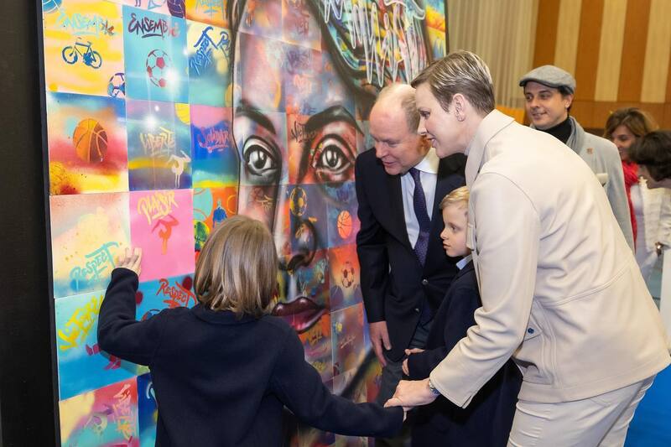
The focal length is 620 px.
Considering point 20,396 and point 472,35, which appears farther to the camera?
point 472,35

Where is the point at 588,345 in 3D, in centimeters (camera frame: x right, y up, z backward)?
(62, -30, -151)

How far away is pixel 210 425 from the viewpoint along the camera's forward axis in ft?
5.13

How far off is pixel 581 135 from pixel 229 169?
2213mm

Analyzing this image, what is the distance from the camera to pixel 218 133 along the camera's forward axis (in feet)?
7.02

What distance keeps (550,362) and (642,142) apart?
9.67ft

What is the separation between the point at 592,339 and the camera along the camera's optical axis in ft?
4.96

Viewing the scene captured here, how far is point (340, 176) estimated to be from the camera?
2.80 m

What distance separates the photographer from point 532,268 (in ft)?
4.75

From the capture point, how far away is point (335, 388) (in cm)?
285

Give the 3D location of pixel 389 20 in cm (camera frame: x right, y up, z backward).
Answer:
(26, 98, -301)

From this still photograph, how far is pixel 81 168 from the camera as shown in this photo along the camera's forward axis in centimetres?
171

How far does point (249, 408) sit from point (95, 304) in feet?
1.84

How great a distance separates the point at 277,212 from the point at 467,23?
352 centimetres

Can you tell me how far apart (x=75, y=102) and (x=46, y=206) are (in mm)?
291

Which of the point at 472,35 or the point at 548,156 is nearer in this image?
the point at 548,156

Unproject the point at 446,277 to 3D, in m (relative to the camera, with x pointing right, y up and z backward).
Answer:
(0.44, -0.21, -2.45)

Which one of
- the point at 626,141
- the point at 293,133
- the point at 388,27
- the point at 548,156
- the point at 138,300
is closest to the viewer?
the point at 548,156

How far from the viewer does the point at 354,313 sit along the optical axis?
2.97 m

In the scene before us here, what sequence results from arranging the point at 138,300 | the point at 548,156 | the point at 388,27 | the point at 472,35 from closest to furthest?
the point at 548,156, the point at 138,300, the point at 388,27, the point at 472,35

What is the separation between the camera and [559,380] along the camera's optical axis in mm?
1545

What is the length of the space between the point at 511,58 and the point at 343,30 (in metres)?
3.97

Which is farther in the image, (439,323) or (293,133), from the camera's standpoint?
(293,133)
